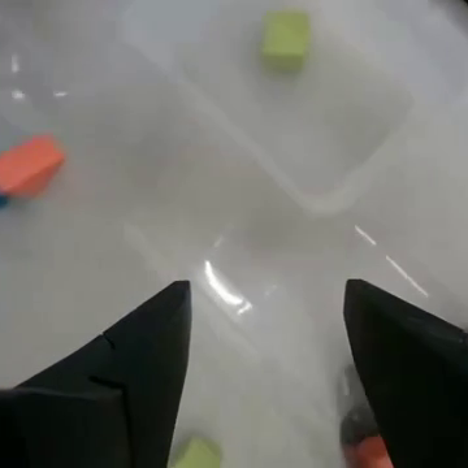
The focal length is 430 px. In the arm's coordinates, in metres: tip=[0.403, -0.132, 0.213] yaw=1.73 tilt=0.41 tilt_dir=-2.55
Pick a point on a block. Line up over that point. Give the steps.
Block: at (285, 46)
Spot straight below the gripper: (302, 261)
Error right in the image ≈ -0.011 m
Error up in the image ≈ 0.147 m
Image right, in the arm's axes = (cos(yaw), sin(yaw)) = (cos(1.73), sin(1.73)) = (-0.159, 0.987)
Image up, in the arm's axes = (-sin(yaw), cos(yaw)) = (-0.987, -0.159)
Move = error right × image right + error up × image up = -0.011 × (-0.159, 0.987) + 0.147 × (-0.987, -0.159) = (-0.143, -0.034) m
Goal = tip + move = (0.403, -0.132) + (-0.143, -0.034) = (0.260, -0.166) m
Distance to move = √((-0.143)² + (-0.034)²) = 0.147 m
Already lined up (within 0.02 m)? 0.147 ≥ 0.02, so no
